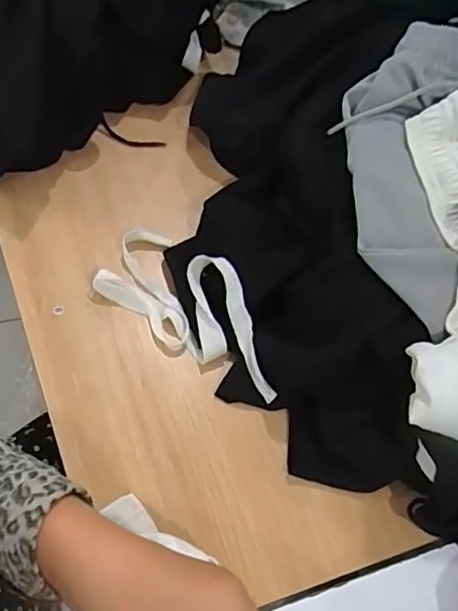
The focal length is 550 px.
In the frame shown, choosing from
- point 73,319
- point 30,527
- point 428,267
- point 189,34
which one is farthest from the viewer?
point 189,34

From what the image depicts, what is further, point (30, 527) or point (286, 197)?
point (286, 197)

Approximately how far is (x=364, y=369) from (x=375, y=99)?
0.875 feet

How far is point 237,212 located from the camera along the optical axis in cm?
63.7

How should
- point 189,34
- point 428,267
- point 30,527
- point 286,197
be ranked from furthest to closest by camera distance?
1. point 189,34
2. point 286,197
3. point 428,267
4. point 30,527

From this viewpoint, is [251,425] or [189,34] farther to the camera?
[189,34]

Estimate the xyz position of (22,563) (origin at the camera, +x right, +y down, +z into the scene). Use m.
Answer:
(-0.100, 0.125, 0.240)

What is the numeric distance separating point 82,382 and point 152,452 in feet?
0.34

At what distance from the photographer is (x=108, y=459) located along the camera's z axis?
49.3 cm

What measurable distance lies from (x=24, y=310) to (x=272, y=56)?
420 millimetres

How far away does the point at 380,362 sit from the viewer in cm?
50.4

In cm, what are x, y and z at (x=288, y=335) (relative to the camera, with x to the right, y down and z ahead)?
(5.5, 3.1, 53.8)

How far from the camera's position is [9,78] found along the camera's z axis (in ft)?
2.14

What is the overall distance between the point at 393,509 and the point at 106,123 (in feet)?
1.80

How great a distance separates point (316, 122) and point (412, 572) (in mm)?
471

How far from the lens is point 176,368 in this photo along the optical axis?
0.56m

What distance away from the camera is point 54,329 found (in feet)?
1.83

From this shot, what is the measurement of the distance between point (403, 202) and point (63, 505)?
413 millimetres

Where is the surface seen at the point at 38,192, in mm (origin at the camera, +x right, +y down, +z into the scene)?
(-223, -129, 641)

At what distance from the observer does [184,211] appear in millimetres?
658

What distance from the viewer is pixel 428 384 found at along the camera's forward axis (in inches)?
17.26

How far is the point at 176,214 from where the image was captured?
0.65 m

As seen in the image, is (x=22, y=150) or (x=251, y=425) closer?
(x=251, y=425)
